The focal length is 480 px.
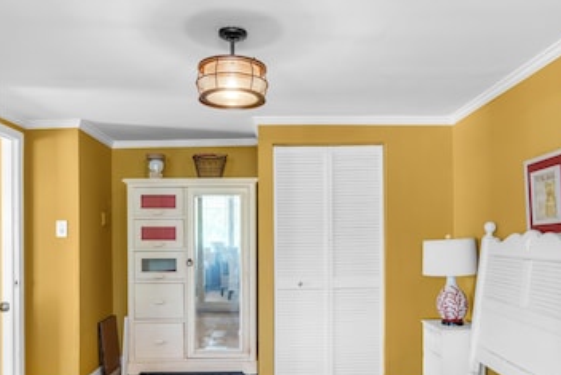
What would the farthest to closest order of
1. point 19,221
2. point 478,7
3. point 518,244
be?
point 19,221 > point 518,244 > point 478,7

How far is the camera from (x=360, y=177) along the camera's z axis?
414cm

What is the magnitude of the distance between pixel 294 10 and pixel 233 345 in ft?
10.1

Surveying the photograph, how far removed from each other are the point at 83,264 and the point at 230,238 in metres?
1.29

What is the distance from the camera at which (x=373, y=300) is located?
13.2 feet

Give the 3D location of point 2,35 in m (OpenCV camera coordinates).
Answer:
(-1.38, -0.74, 2.48)

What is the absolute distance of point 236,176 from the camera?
4.98 m

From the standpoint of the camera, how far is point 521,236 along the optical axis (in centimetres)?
284

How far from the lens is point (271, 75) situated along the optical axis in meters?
3.12

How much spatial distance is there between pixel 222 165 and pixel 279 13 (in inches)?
97.1

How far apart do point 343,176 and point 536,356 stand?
2098 mm

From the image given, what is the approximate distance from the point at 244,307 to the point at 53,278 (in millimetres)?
1660

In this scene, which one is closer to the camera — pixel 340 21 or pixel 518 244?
pixel 340 21

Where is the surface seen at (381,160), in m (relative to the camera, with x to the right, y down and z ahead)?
(0.86, -0.21, 4.16)

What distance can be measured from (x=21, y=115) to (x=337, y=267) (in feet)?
9.38

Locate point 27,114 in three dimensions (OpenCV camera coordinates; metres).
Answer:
(-2.02, -0.57, 3.90)

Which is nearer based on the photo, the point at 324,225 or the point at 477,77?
the point at 477,77

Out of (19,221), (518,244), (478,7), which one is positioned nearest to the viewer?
(478,7)

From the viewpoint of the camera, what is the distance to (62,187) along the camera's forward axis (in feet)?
13.4

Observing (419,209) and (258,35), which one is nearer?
(258,35)

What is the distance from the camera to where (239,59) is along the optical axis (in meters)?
2.30

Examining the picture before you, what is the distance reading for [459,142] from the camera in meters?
4.04

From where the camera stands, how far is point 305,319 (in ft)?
13.1
